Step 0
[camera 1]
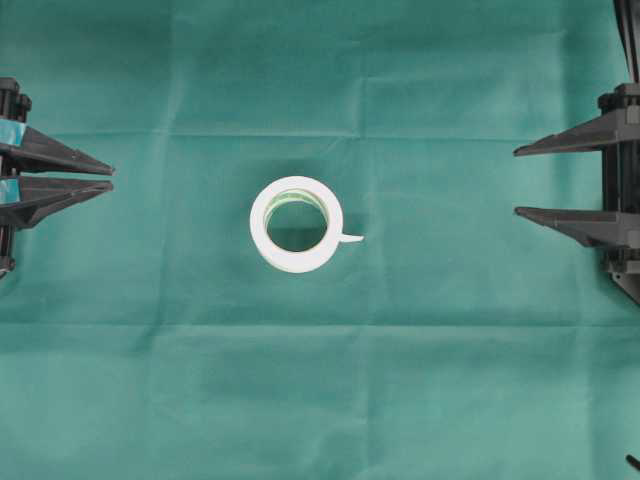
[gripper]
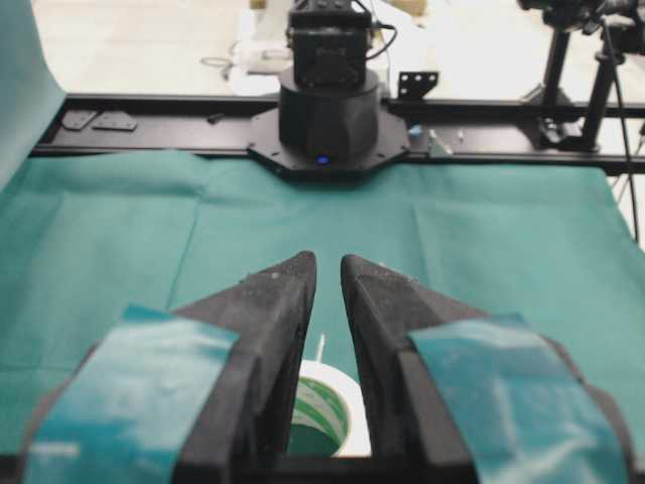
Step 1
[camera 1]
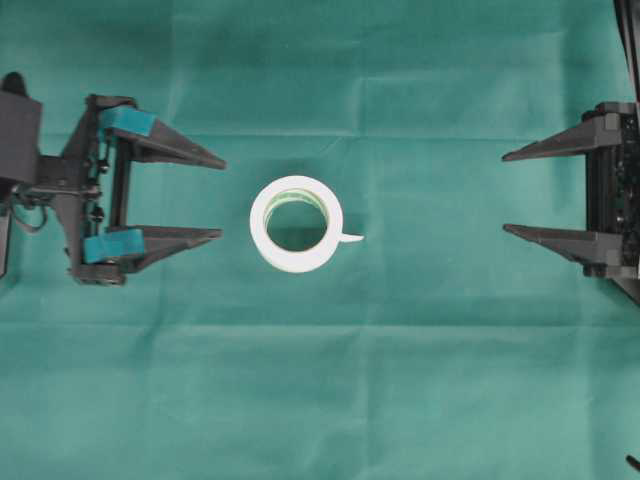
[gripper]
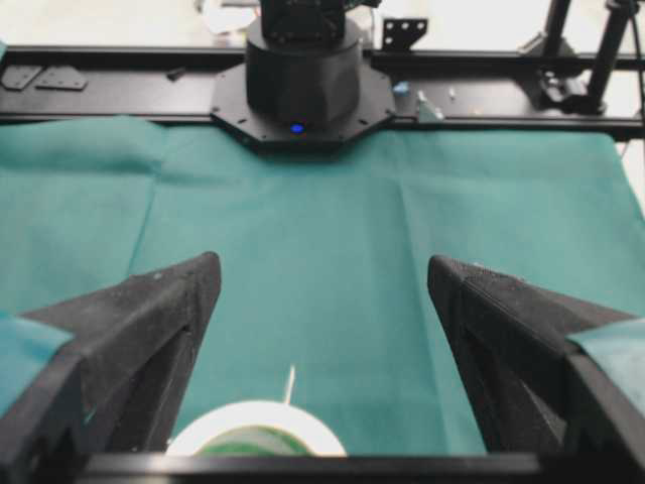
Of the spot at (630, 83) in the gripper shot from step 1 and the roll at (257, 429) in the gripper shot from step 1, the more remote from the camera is the spot at (630, 83) in the gripper shot from step 1.
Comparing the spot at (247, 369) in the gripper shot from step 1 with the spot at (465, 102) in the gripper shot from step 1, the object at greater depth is the spot at (465, 102) in the gripper shot from step 1.
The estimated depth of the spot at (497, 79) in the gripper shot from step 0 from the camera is 291 cm.
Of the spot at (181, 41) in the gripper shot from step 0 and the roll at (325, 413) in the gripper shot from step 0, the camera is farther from the spot at (181, 41) in the gripper shot from step 0.
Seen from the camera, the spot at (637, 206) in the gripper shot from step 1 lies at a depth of 62 cm.
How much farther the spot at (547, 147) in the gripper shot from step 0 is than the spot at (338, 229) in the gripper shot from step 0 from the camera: 19 cm.
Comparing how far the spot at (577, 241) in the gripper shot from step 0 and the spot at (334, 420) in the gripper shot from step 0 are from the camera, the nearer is the spot at (334, 420) in the gripper shot from step 0.
